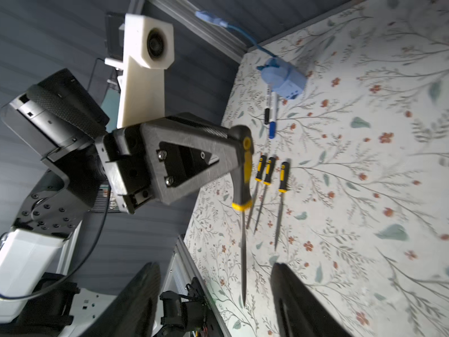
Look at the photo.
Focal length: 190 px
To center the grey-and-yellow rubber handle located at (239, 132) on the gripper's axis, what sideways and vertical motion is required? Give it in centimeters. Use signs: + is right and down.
[1.6, -4.4]
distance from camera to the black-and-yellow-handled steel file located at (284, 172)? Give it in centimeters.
40.1
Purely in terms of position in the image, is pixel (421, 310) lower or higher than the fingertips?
lower
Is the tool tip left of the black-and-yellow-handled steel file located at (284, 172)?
yes
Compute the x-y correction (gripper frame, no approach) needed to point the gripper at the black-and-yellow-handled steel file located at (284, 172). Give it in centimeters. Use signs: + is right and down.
[14.0, 10.4]
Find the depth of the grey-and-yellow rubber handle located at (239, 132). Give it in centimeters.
14.4
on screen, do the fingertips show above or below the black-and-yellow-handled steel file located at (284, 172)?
below
